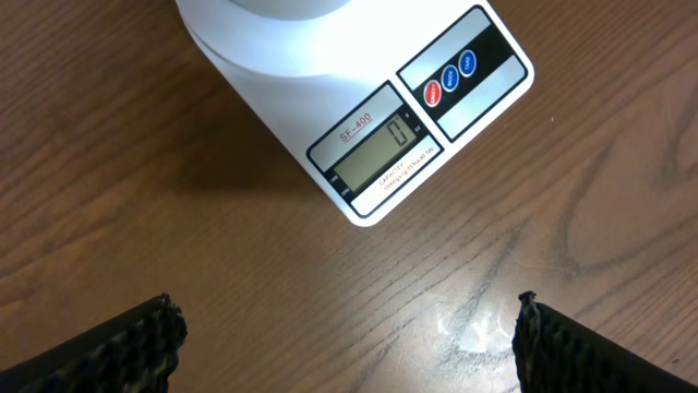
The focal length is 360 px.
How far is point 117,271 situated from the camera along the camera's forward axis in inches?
9.07

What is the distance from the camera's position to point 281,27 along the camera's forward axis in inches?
7.47

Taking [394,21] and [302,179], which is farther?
[302,179]

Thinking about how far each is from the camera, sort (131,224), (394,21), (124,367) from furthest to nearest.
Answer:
(131,224) > (394,21) > (124,367)

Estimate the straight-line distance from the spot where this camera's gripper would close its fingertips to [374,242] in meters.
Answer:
0.14

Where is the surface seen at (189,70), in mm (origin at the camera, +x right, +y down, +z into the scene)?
(-107, -83, 232)

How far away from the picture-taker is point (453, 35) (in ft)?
0.71

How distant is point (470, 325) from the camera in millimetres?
237

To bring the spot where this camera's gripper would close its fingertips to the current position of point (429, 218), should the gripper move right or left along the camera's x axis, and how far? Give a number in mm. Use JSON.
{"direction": "right", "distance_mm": 52}

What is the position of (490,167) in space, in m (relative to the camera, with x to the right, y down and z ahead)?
(0.093, -0.020, 0.237)

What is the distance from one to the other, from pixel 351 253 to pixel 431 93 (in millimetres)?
114

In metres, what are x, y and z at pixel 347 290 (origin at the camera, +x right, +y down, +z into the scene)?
(-0.003, 0.062, 0.235)

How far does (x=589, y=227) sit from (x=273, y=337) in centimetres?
22.6

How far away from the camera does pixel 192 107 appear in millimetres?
232

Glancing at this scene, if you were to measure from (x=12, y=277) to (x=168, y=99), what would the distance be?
15.4cm

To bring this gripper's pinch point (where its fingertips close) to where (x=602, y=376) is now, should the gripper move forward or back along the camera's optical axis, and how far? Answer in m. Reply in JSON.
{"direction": "back", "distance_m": 0.028}

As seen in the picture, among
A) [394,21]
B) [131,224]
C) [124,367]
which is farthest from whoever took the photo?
[131,224]

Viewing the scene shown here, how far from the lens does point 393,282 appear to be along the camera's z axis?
0.23 m

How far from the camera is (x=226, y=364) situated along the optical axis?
232 millimetres

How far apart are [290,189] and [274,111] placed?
0.05m

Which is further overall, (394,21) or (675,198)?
(675,198)

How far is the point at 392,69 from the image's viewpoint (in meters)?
0.21

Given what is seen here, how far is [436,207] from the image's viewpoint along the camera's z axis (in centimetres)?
23.6

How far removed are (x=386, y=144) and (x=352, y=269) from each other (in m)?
0.08

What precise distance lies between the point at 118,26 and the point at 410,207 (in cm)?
22.7

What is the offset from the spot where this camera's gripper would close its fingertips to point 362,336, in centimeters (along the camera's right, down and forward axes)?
(0.8, 5.9, 13.9)
